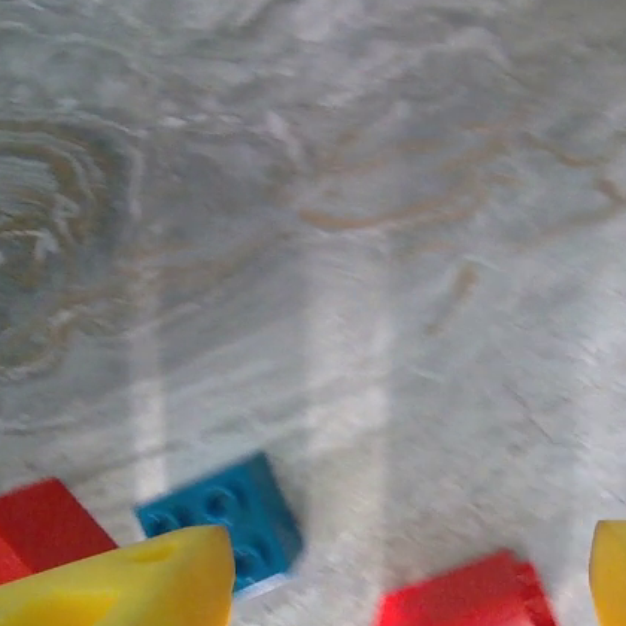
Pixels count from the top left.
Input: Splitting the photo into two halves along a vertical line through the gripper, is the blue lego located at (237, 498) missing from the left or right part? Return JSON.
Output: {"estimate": "right"}
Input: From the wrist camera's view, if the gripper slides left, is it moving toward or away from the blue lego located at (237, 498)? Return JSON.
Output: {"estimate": "toward"}
